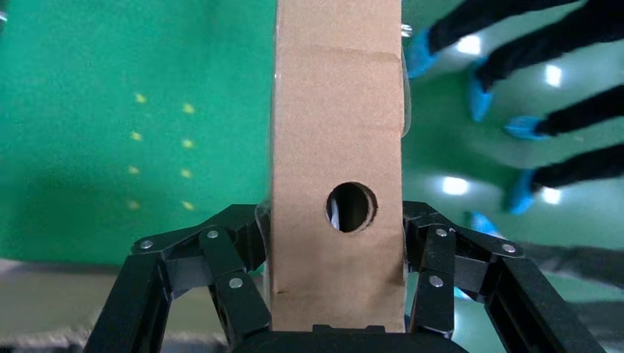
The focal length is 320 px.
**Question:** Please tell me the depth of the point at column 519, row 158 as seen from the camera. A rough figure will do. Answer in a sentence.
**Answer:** The point at column 519, row 158 lies at roughly 1.02 m from the camera.

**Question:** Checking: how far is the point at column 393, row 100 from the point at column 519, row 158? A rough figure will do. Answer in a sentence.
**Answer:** The straight-line distance between the point at column 393, row 100 and the point at column 519, row 158 is 1.09 m.

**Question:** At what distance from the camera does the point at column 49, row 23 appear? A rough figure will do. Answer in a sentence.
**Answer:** Seen from the camera, the point at column 49, row 23 lies at a depth of 0.47 m.

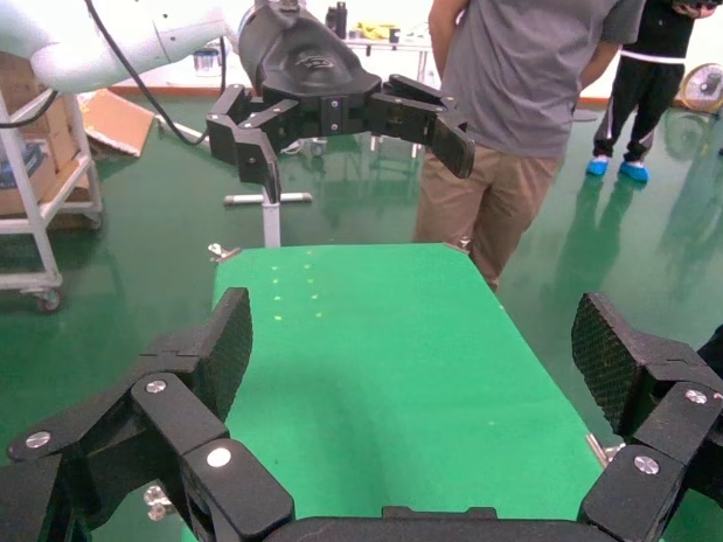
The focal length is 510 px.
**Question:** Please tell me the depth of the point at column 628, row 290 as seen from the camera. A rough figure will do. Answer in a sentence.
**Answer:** The point at column 628, row 290 lies at roughly 2.03 m from the camera.

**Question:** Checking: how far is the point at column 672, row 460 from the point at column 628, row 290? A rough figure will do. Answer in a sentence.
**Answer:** The straight-line distance between the point at column 672, row 460 and the point at column 628, row 290 is 2.21 m.

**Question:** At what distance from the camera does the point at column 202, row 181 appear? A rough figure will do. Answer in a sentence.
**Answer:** Seen from the camera, the point at column 202, row 181 lies at a depth of 2.63 m.

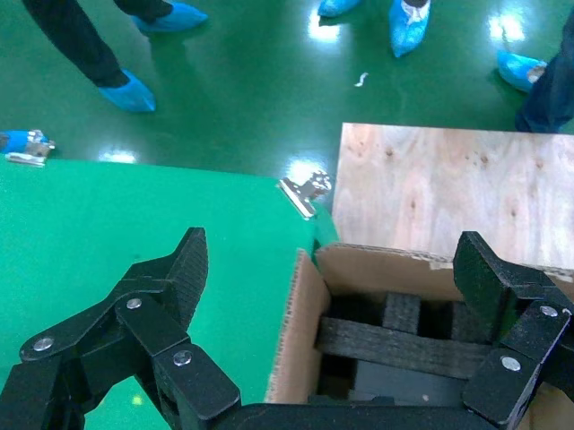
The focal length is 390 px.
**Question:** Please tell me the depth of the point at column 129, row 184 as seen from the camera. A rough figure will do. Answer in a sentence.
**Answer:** The point at column 129, row 184 lies at roughly 0.64 m from the camera.

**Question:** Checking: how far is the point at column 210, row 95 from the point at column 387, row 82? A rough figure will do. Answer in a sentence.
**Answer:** The straight-line distance between the point at column 210, row 95 and the point at column 387, row 82 is 0.58 m.

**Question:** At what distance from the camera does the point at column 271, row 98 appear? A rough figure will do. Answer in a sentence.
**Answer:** Seen from the camera, the point at column 271, row 98 lies at a depth of 1.26 m.

